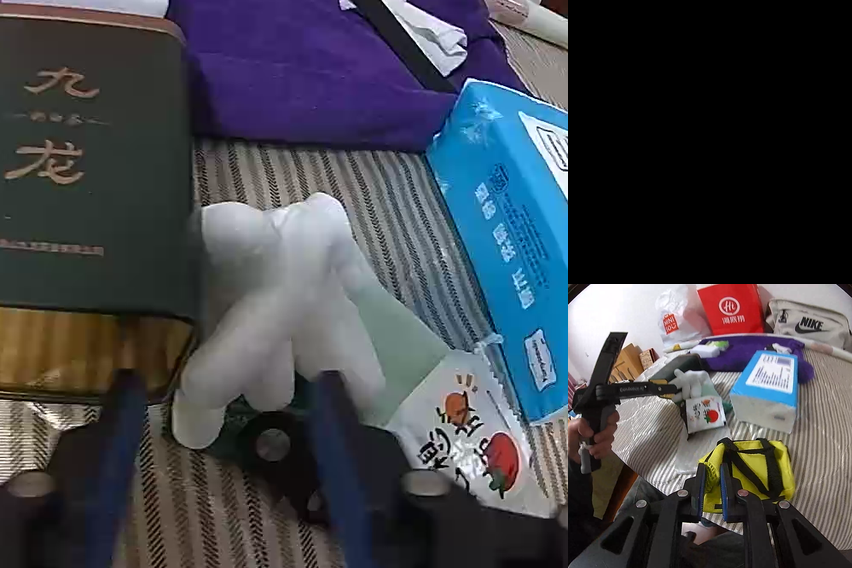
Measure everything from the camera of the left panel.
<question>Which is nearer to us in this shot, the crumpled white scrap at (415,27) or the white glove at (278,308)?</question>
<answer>the white glove</answer>
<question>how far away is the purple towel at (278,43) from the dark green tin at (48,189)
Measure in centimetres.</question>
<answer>about 21.4 cm</answer>
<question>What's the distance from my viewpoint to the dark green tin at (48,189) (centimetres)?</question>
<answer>about 11.3 cm</answer>
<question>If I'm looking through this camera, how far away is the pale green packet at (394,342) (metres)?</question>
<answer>about 0.174 m</answer>
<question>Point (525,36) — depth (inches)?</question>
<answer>about 19.2 in</answer>
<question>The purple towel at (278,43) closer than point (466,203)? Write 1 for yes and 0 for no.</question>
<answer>0</answer>
